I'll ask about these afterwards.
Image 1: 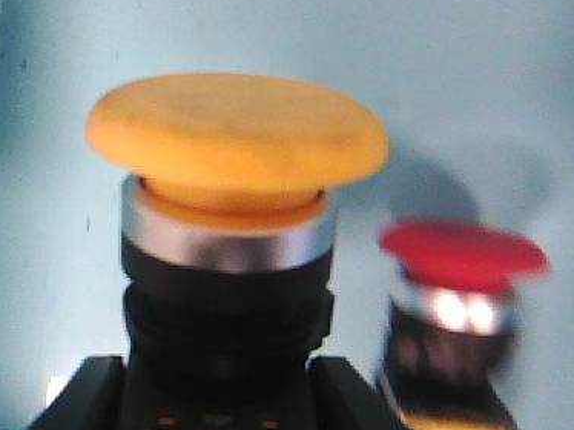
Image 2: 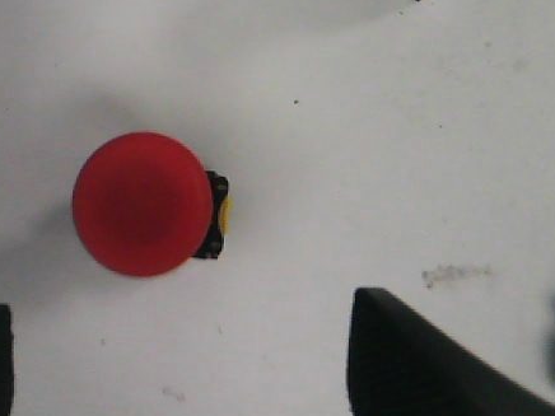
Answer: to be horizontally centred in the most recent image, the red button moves right.
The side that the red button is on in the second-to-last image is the right.
